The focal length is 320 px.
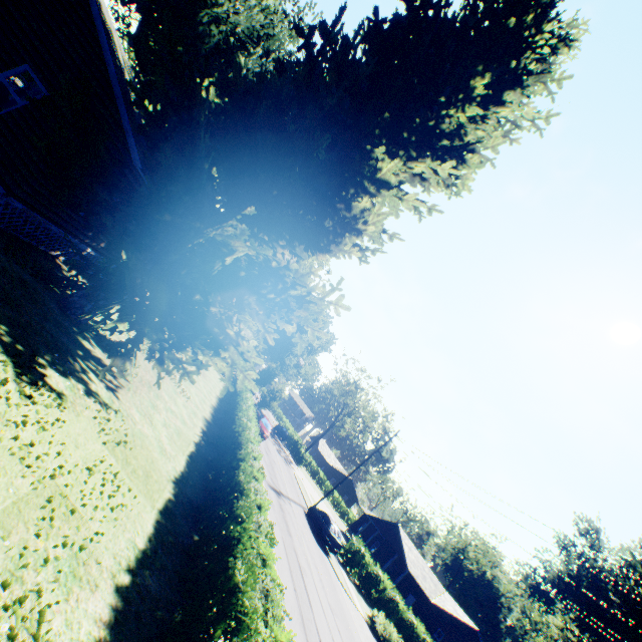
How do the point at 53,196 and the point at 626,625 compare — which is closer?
the point at 53,196

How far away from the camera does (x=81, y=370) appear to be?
8.80 m

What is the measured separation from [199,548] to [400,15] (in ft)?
61.3

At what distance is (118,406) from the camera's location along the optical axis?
9.39m

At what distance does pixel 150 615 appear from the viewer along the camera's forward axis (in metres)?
5.51

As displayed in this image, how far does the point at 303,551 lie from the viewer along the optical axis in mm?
18359

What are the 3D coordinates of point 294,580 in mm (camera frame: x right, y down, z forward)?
(-1129, 11013, 13633)

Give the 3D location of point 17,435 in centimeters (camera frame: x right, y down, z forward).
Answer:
(-506, 191, 535)

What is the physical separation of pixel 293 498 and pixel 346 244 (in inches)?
955

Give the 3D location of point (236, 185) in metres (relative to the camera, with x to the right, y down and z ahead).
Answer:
(-2.85, -4.57, 10.80)

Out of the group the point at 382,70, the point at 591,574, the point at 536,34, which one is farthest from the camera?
the point at 591,574

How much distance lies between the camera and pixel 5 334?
685 cm

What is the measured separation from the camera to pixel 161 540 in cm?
711

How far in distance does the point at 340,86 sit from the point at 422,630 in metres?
41.3

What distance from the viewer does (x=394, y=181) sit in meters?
9.94

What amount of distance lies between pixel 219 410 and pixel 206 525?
15363mm

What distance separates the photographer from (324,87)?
1114 cm

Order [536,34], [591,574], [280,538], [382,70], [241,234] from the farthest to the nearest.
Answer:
[591,574] > [280,538] > [536,34] > [382,70] > [241,234]

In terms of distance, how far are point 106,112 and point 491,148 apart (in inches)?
541

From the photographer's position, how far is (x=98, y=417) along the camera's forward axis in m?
8.04

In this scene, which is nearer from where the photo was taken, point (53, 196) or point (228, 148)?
point (53, 196)

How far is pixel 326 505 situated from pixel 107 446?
54962 mm

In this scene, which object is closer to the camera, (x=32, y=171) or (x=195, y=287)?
(x=32, y=171)
